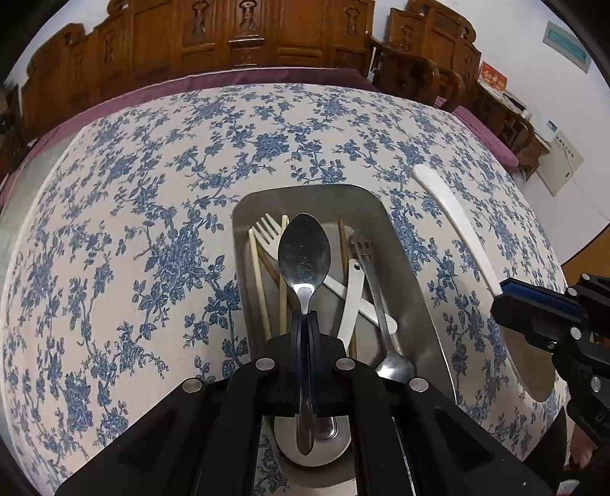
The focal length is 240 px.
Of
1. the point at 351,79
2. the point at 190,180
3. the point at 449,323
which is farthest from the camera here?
the point at 351,79

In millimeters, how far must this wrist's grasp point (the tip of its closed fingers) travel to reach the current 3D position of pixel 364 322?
79

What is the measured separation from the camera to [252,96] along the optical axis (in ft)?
1.216

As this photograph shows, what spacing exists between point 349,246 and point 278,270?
7.2 centimetres

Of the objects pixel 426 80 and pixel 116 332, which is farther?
pixel 426 80

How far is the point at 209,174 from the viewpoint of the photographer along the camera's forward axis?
0.826 feet

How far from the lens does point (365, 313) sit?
0.600 feet

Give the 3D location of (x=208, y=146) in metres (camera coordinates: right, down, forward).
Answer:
(-0.133, -0.156, 0.278)

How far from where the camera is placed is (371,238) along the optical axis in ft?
0.687

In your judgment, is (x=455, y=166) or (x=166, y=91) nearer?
(x=455, y=166)

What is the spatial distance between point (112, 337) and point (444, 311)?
321mm

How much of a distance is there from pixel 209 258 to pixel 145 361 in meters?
0.110

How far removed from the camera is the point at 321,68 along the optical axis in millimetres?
822

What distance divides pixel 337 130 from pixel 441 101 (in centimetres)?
67.9

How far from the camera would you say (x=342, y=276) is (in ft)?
0.677

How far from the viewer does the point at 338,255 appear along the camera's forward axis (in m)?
0.217

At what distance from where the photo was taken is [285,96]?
1.252 ft

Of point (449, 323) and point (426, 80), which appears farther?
point (426, 80)

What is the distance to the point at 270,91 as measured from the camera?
39.2cm

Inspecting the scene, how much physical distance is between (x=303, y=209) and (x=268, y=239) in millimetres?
40

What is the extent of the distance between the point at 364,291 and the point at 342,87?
508mm

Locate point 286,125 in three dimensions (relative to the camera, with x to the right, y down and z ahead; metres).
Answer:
(-0.028, -0.208, 0.321)

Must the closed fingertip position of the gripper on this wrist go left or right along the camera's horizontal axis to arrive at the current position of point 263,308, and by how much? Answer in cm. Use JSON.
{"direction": "left", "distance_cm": 3.2}

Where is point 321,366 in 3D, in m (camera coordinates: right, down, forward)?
(0.007, 0.041, 0.084)

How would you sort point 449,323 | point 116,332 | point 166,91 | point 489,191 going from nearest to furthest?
point 116,332
point 449,323
point 489,191
point 166,91

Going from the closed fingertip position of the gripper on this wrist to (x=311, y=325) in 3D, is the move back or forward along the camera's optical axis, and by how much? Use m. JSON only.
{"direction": "back", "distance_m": 0.021}

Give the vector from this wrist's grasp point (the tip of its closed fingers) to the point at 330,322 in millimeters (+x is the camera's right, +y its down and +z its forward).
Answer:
(21, 16, 55)
